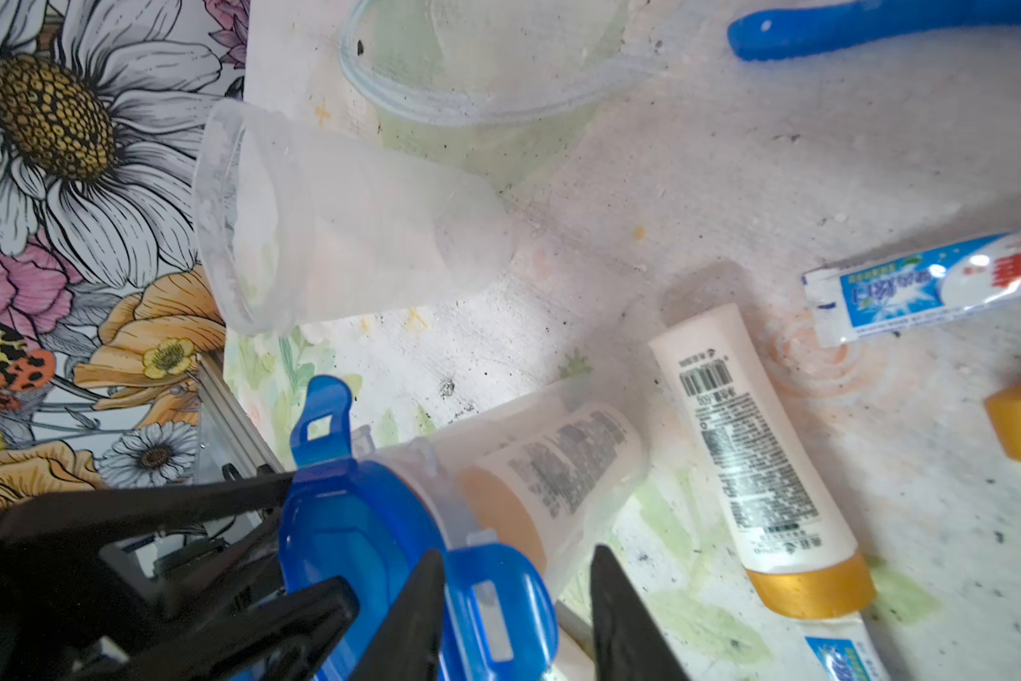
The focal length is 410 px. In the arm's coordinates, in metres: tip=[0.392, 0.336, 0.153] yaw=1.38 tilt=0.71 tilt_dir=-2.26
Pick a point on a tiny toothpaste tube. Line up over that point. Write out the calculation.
Tiny toothpaste tube: pixel (801, 556)
Where the gripper would land: (528, 552)
Offset right in the image ≈ 0.053 m
Offset up in the image ≈ -0.041 m
Image right, in the arm's axes = (cos(yaw), sin(yaw)) = (cos(1.38), sin(1.38)) = (0.190, 0.982)
Image up, in the arm's axes = (-sin(yaw), cos(yaw)) = (-0.982, 0.190)
Move = offset right × image right + offset up × image up = 0.053 × (0.190, 0.982) + (-0.041) × (-0.982, 0.190) = (0.050, 0.044) m
Goal = tip + move = (0.392, 0.336) + (0.050, 0.044) = (0.442, 0.380) m
Length of the move = √(0.050² + 0.044²) = 0.067 m
Already lined up (within 0.02 m)? 0.067 ≥ 0.02, so no
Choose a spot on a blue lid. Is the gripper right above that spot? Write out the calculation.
Blue lid: pixel (358, 531)
Where the gripper would land: (528, 552)
Offset right in the image ≈ -0.048 m
Offset up in the image ≈ -0.005 m, ignoring height (the point only appears above the landing spot because of the viewpoint)
Image right, in the arm's axes = (cos(yaw), sin(yaw)) = (cos(1.38), sin(1.38)) = (0.190, 0.982)
Image up, in the arm's axes = (-sin(yaw), cos(yaw)) = (-0.982, 0.190)
Move = offset right × image right + offset up × image up = -0.048 × (0.190, 0.982) + (-0.005) × (-0.982, 0.190) = (-0.004, -0.048) m
Goal = tip + move = (0.392, 0.336) + (-0.004, -0.048) = (0.388, 0.288) m
Length of the move = √((-0.004)² + (-0.048)²) = 0.048 m
Lined up (within 0.02 m)? 0.048 ≥ 0.02, so no
